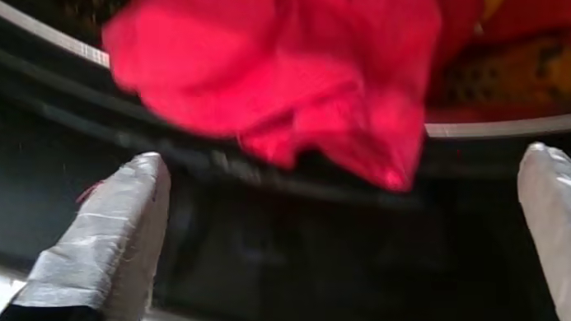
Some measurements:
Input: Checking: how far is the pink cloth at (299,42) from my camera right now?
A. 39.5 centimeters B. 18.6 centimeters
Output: B
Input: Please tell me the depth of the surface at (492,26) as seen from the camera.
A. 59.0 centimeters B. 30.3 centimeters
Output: B
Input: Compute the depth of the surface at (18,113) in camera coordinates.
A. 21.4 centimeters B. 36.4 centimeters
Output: A
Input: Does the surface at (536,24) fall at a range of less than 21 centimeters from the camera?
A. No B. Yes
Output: A
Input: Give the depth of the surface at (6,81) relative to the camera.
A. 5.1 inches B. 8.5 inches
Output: B
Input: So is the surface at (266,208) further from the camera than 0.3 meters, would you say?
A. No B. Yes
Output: A
